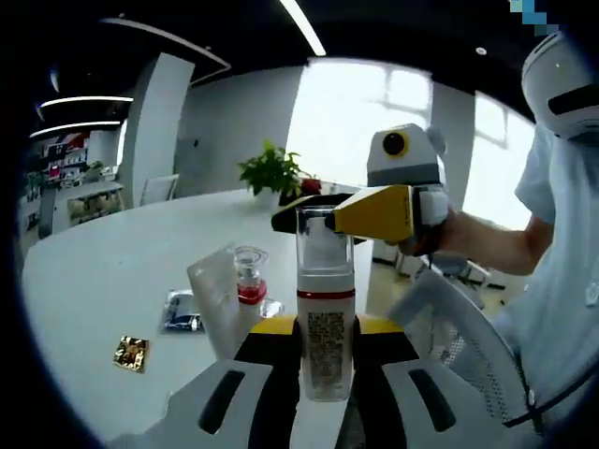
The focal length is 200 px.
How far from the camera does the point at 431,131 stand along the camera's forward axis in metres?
0.156

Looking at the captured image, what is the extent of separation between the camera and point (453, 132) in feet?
5.791

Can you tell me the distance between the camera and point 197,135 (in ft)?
7.819

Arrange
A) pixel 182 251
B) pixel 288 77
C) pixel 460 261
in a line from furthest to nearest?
pixel 288 77
pixel 460 261
pixel 182 251

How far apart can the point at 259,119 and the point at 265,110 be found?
0.445 feet

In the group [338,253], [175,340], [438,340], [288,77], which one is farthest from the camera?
[288,77]

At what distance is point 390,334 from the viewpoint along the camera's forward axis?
8.0cm

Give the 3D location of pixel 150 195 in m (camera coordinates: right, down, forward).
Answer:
(-0.995, -0.208, 0.836)

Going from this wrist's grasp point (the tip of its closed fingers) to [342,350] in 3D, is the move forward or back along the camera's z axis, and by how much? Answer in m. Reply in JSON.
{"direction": "back", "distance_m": 0.036}

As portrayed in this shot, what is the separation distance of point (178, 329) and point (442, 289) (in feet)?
1.309

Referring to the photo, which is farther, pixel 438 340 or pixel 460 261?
pixel 460 261

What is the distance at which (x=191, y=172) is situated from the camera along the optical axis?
2.541 meters

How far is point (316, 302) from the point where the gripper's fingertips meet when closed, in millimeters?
40

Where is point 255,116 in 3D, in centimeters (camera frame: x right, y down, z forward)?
(-85.1, -151.0, 221.9)

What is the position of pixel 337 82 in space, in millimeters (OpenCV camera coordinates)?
(227, -1843, 1969)

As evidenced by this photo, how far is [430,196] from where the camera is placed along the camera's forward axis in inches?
4.02

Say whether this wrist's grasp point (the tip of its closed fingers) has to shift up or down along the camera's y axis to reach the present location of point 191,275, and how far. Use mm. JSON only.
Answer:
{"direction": "up", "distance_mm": 20}

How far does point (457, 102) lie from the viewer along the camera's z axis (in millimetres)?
1633

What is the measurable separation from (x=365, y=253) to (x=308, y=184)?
94.6cm

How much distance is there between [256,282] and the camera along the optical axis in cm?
19.4

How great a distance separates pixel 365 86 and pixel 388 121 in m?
0.543

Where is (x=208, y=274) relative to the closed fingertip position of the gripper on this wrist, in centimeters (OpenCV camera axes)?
(-8.0, -1.8, 0.4)

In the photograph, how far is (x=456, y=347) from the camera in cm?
15.2

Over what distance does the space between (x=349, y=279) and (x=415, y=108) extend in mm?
2602

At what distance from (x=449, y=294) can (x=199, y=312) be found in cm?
27.6

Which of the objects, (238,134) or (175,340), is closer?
(175,340)
